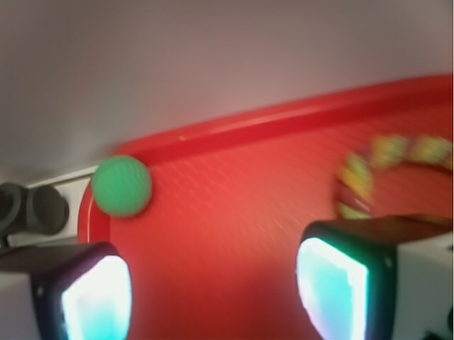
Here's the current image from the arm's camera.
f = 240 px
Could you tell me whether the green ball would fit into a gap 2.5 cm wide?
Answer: no
